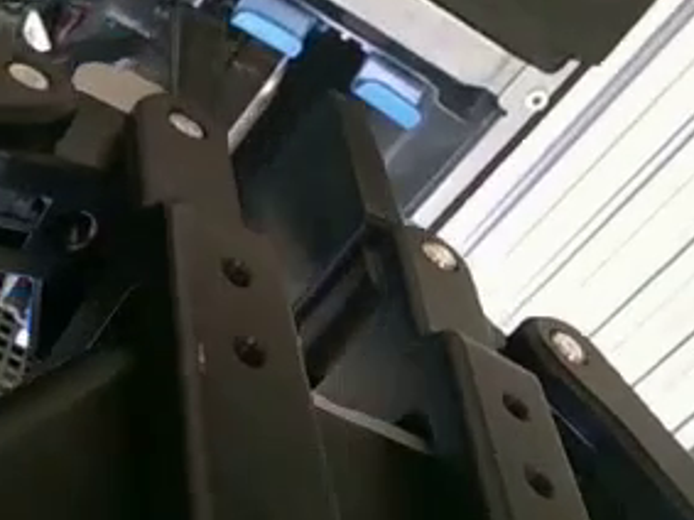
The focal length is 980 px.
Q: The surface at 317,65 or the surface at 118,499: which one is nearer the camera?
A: It looks like the surface at 118,499 is nearer.
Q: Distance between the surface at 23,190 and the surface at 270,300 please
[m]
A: Roughly 0.036 metres in a straight line.
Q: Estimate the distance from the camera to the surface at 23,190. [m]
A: The surface at 23,190 sits about 0.110 metres away.
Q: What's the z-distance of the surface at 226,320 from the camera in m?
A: Roughly 0.087 metres.
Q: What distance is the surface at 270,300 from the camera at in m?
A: Roughly 0.093 metres.
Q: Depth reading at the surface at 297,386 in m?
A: Estimated at 0.085 metres.
